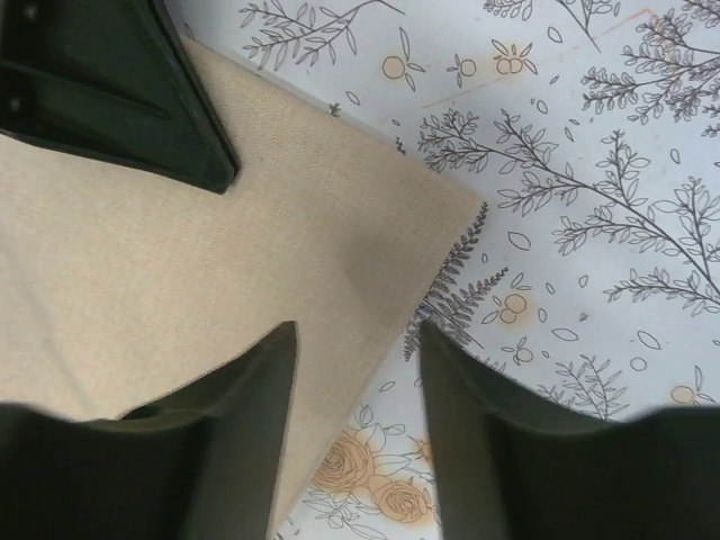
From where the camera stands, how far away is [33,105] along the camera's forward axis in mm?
150

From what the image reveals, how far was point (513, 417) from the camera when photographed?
0.232 feet

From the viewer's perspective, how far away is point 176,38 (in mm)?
158

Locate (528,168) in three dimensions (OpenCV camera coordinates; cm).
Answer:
(6.4, -4.1, 16.8)

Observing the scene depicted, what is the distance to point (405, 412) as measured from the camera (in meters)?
0.211

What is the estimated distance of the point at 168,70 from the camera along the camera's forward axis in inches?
5.94

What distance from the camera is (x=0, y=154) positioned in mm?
214

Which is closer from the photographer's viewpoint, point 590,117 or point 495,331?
point 590,117

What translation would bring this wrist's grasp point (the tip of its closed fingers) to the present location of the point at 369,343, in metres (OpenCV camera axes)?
(0.006, 0.013, 0.055)

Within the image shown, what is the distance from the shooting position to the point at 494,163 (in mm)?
170

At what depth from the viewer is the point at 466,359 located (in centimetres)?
10.9

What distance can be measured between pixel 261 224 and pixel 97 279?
0.321 feet

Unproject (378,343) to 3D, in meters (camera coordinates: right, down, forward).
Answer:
(0.008, 0.032, 0.203)

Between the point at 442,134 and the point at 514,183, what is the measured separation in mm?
34

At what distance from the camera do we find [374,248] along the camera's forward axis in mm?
189

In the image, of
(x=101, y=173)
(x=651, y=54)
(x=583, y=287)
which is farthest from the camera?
(x=101, y=173)

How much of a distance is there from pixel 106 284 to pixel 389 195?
152mm

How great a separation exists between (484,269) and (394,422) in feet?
0.287

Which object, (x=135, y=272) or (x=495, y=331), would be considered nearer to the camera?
(x=495, y=331)

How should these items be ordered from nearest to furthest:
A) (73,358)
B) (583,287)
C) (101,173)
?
(583,287), (101,173), (73,358)

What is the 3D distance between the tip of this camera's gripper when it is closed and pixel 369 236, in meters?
0.052

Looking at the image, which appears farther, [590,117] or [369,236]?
[369,236]

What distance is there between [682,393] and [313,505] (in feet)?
0.616

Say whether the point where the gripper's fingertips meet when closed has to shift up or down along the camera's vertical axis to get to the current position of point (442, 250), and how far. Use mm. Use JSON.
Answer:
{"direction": "up", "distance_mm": 29}

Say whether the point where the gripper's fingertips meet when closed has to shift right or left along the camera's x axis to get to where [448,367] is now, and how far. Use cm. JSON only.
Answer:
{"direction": "right", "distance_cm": 2.2}

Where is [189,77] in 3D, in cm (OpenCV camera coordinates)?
(-6.2, -7.2, 16.0)

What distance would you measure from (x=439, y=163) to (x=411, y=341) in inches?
3.30
